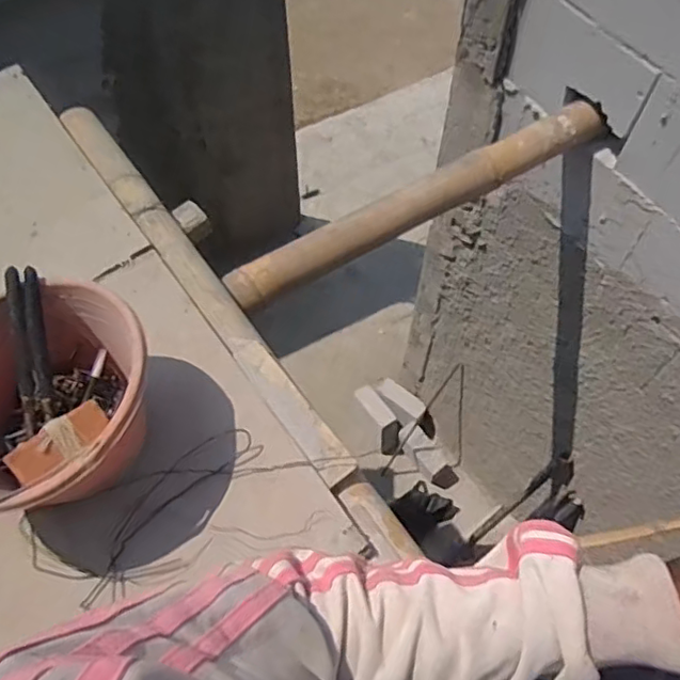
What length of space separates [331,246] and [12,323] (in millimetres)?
489

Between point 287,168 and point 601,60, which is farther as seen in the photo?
point 287,168

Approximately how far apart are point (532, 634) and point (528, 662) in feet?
0.06

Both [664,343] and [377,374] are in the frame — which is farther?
[377,374]

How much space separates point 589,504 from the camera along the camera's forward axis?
1.81 metres

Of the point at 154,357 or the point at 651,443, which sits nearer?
the point at 154,357

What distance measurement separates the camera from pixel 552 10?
1100 mm

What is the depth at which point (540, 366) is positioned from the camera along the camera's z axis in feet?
5.53

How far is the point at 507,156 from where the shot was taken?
1081mm

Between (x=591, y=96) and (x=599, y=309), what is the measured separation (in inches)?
17.81

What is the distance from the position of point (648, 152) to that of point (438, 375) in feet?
4.32

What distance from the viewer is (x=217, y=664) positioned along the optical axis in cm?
28.0

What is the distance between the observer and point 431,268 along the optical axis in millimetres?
1925

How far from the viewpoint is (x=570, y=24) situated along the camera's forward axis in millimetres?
1087

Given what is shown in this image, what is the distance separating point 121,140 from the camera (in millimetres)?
2251

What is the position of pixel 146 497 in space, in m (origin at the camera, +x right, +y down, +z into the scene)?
(-0.211, 0.173, 0.697)

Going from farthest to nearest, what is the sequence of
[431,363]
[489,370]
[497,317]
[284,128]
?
[284,128]
[431,363]
[489,370]
[497,317]

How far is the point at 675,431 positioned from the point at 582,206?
50.5 cm

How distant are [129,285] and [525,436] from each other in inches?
55.54

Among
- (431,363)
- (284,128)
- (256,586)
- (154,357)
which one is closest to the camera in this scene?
(256,586)

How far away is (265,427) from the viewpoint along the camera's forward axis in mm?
757

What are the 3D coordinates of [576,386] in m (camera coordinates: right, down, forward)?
(0.584, 0.115, 1.593)

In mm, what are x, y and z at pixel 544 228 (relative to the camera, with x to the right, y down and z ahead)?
(447, -243, 1397)
